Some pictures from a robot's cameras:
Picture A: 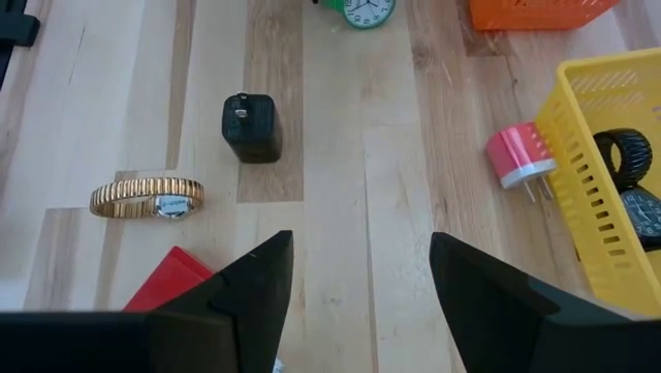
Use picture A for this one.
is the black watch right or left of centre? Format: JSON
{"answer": "right"}

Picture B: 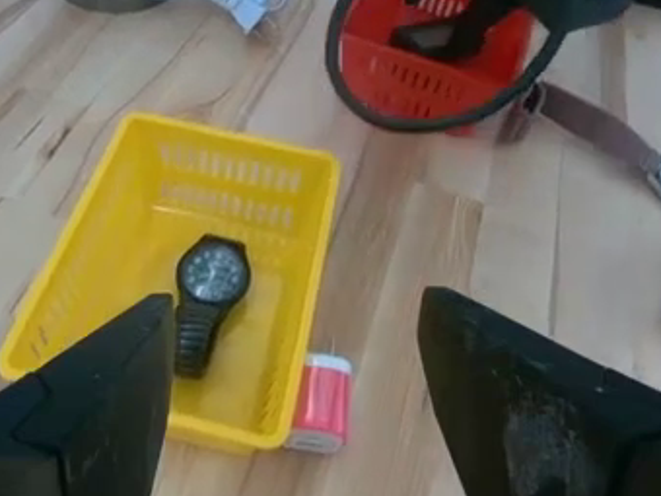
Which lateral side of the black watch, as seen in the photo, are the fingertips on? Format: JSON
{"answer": "right"}

